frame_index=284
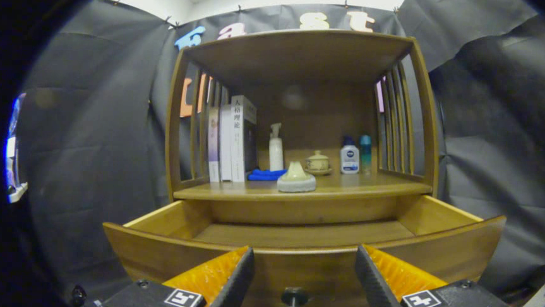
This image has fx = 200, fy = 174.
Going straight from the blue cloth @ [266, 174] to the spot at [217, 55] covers 15.6 inches.
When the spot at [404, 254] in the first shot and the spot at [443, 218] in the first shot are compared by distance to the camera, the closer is the spot at [404, 254] in the first shot.
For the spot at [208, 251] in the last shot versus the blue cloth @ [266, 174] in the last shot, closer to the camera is the spot at [208, 251] in the last shot.
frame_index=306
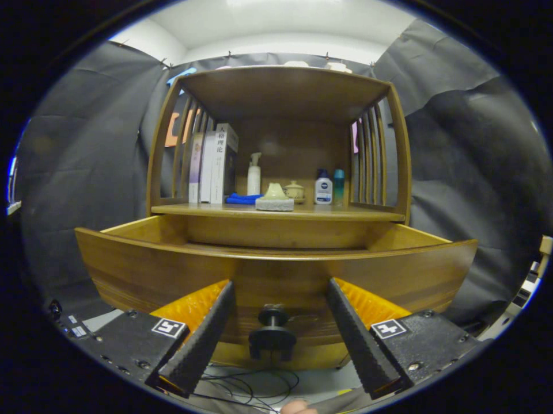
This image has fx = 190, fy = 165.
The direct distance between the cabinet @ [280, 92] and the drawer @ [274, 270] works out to 20.6 inches.
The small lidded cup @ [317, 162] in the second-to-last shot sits 23.8 inches from the camera.
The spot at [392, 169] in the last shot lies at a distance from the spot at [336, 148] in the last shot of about 18.6 inches.
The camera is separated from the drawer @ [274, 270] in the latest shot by 5.6 inches.
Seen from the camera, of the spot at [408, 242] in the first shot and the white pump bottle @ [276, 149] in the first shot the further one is the white pump bottle @ [276, 149] in the first shot.
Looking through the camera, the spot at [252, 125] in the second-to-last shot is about 26.6 inches away.
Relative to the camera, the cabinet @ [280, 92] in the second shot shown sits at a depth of 17.0 inches.
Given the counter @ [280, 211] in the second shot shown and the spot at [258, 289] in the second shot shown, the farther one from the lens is the counter @ [280, 211] in the second shot shown.
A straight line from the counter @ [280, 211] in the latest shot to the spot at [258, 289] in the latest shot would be 8.1 inches long.
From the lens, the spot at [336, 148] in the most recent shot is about 25.6 inches away.
